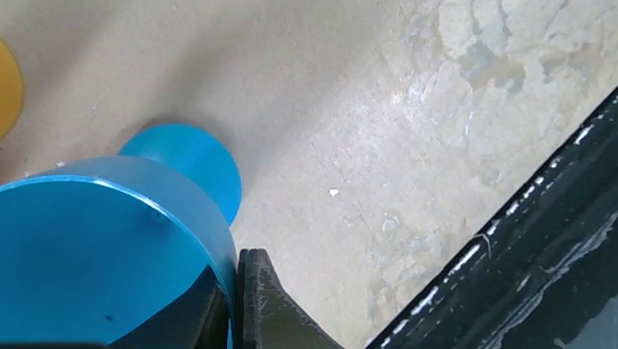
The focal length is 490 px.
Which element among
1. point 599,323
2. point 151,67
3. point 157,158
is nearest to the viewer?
point 157,158

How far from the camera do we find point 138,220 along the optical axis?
0.556 ft

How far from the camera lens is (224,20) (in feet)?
0.910

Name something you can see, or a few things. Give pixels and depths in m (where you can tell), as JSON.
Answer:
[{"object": "blue wine glass", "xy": [55, 263]}, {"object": "black rail", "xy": [575, 173], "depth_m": 0.346}]

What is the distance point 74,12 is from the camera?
25.8 cm

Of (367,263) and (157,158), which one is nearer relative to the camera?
(157,158)

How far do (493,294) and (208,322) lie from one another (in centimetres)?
30.7

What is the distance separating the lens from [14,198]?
0.429 ft

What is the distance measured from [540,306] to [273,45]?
0.858 feet

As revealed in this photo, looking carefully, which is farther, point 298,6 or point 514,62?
point 514,62

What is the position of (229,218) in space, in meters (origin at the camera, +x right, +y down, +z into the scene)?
(-0.046, 0.025, 0.277)

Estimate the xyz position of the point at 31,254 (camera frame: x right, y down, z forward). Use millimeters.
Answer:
(-86, 25, 142)

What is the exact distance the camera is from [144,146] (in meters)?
0.258

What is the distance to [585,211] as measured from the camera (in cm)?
35.3

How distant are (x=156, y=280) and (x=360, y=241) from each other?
17.8cm

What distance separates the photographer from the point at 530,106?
33.3 cm

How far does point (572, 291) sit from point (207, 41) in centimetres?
30.6

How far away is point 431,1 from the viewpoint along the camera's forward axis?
30.3 cm
